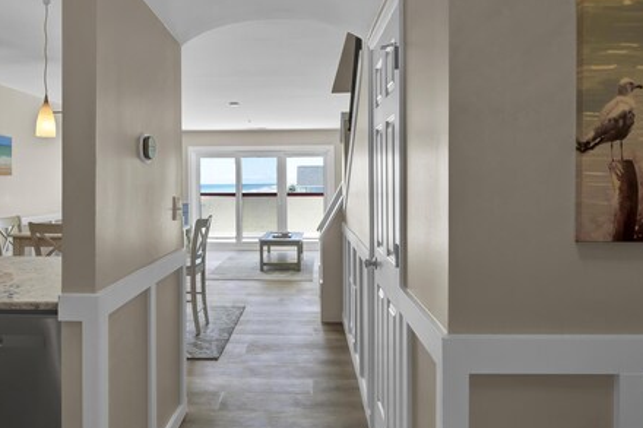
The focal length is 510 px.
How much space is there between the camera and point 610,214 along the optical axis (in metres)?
1.33

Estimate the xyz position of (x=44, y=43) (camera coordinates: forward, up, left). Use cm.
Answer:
(389, 138, 224)

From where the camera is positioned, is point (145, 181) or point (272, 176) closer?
point (145, 181)

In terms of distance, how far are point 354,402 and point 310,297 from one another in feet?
9.42

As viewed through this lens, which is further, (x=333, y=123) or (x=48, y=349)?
(x=333, y=123)

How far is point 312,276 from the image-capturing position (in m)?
7.25

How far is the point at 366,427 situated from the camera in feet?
9.25

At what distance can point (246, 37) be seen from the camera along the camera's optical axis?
12.4 ft

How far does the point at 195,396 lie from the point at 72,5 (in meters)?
2.38

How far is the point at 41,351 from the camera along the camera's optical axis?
5.95ft

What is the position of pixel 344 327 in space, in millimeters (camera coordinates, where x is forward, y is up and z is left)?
(4671, -1024, -194)

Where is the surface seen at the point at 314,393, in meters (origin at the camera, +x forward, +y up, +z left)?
(3.24, -1.12, 0.05)

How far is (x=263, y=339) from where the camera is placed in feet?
14.2

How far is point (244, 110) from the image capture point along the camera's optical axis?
7.45 metres

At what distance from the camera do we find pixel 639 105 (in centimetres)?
130

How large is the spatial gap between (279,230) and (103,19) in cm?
890

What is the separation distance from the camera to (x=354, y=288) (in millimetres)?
3840

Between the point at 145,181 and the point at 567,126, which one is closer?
the point at 567,126

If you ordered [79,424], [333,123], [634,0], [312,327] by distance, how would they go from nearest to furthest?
[634,0]
[79,424]
[312,327]
[333,123]

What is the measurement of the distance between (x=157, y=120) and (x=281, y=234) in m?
6.22

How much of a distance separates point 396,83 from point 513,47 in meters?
0.67

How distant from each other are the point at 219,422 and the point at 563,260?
84.9 inches

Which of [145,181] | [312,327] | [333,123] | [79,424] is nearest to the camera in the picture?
[79,424]
